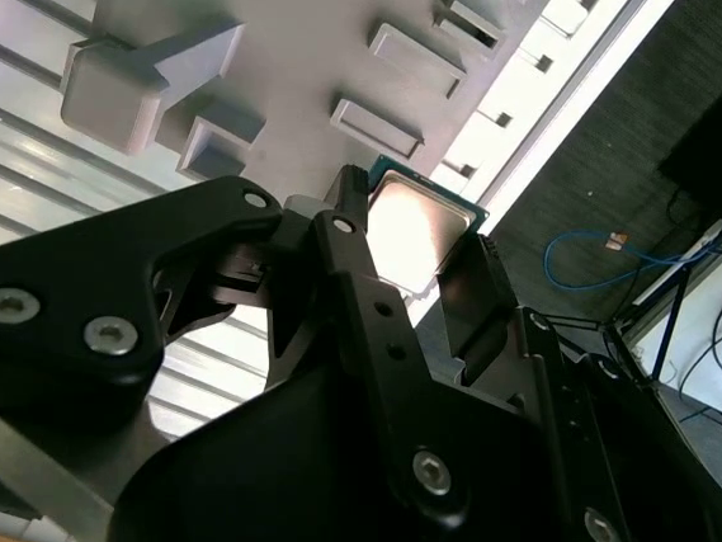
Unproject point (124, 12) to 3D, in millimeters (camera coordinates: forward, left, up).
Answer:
(282, 134, 147)

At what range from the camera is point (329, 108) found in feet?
1.004

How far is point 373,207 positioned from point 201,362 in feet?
1.095

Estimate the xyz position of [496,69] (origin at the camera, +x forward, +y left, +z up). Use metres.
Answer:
(0.289, -0.080, 0.119)

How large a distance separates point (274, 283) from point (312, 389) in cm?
3.8

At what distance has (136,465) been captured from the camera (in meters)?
0.065

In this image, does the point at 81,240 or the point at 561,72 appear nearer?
the point at 81,240

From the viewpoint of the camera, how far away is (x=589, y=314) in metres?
1.441

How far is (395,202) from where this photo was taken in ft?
0.469

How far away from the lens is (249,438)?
0.214 ft

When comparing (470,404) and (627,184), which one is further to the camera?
(627,184)

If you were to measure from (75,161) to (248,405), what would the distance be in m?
0.334

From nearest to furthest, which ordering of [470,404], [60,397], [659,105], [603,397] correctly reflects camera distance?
[60,397], [470,404], [603,397], [659,105]

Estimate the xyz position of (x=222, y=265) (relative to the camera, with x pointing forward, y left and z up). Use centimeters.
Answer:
(10.5, 2.9, 0.1)

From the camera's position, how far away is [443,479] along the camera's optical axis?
6.4cm

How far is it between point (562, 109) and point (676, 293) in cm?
105.8

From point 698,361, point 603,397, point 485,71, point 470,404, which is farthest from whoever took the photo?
point 698,361

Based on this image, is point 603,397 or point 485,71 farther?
point 485,71

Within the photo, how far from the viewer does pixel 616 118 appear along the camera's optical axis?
1.132m

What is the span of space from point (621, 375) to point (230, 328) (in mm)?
341

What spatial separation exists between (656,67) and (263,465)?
50.83 inches

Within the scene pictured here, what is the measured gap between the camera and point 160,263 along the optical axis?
82mm

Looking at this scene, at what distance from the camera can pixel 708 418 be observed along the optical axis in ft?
5.396
